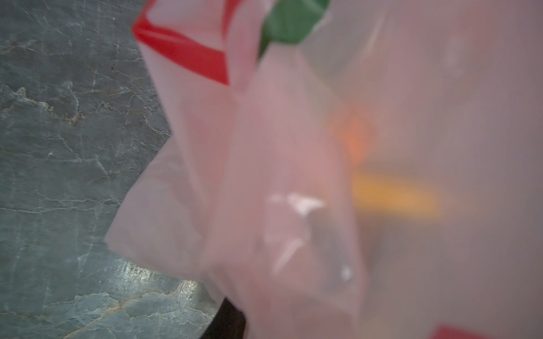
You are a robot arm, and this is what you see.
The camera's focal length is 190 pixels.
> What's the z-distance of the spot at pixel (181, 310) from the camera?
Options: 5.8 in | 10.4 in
5.8 in
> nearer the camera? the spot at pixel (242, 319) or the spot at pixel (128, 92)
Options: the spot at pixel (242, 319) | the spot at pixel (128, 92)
the spot at pixel (242, 319)
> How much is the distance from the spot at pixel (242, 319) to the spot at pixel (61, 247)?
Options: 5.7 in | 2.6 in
5.7 in
